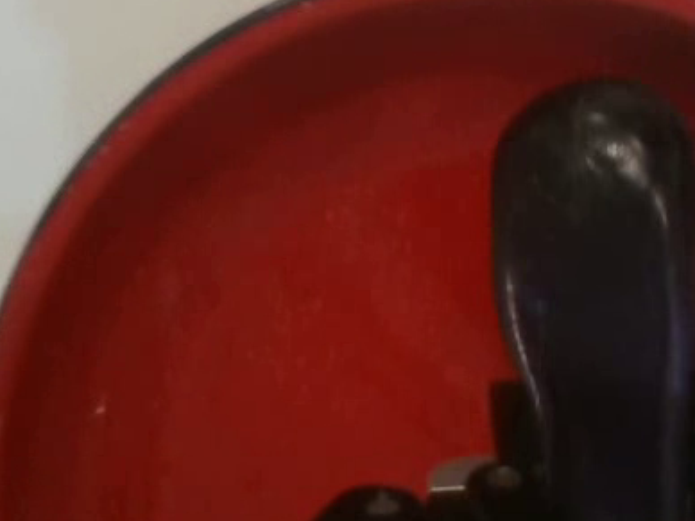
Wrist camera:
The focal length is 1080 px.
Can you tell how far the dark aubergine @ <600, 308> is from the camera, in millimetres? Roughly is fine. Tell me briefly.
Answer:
Close to 175mm.
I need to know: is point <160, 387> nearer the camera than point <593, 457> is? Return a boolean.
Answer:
false
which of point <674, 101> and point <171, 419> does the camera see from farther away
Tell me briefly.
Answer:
Point <171, 419> is the more distant one.
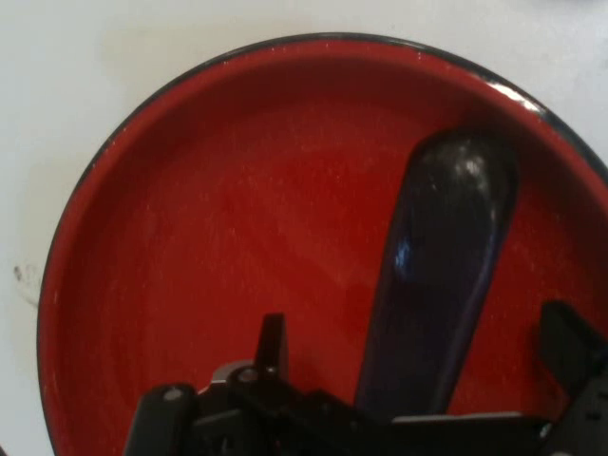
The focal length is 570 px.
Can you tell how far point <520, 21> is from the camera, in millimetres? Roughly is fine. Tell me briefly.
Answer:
Close to 218mm.
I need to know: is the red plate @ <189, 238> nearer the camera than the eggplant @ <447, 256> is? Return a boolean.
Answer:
false
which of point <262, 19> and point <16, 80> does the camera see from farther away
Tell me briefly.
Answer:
Point <16, 80> is the more distant one.
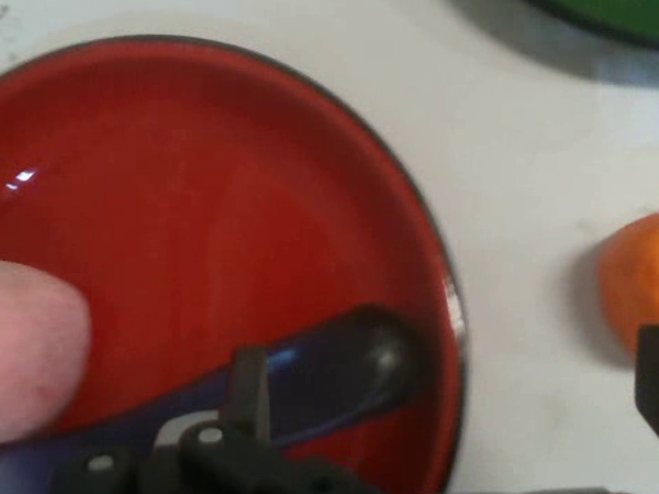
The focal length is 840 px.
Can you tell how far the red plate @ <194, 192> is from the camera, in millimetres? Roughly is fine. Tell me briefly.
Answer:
Close to 343mm.
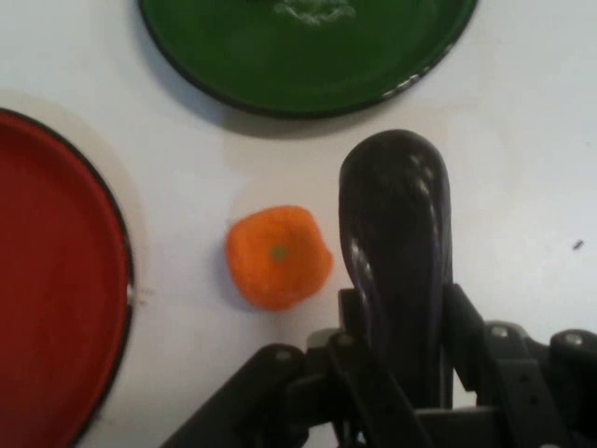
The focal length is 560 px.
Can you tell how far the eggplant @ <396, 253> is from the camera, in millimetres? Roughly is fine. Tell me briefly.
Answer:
Close to 175mm.
